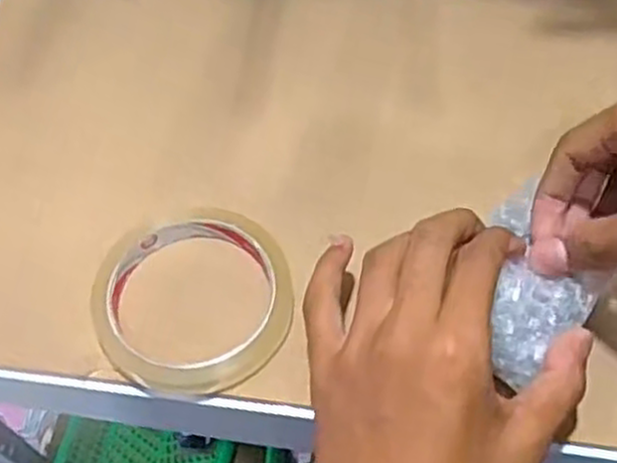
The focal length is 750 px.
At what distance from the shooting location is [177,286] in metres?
0.372

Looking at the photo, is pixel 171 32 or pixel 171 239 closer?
pixel 171 239

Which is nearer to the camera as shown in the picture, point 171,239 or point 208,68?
point 171,239

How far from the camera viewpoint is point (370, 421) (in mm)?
276

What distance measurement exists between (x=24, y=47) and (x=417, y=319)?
12.47 inches

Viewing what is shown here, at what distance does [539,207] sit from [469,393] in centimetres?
11.1

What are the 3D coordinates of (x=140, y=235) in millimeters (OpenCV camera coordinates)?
(-87, 2, 383)

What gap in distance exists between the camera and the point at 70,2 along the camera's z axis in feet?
1.574

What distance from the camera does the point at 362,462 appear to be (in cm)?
27.5

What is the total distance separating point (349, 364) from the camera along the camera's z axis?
0.292 m

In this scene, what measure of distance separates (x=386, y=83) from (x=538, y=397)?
21.3 centimetres

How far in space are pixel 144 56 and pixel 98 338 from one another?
18.9cm

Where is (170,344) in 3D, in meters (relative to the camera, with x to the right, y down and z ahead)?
(-0.066, 0.054, 0.355)

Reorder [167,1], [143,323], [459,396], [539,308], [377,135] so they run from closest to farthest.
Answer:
[459,396] → [539,308] → [143,323] → [377,135] → [167,1]

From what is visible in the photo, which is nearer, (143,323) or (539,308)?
(539,308)

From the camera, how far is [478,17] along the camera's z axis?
45.9 centimetres

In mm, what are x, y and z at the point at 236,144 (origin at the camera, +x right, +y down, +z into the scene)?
(-41, -50, 425)

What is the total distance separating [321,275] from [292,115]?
13.6 centimetres

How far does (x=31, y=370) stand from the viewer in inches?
13.86

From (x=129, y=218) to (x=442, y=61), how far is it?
205 millimetres

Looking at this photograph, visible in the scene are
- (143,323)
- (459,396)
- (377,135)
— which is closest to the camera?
(459,396)

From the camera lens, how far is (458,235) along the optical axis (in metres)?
0.304

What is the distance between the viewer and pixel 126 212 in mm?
390
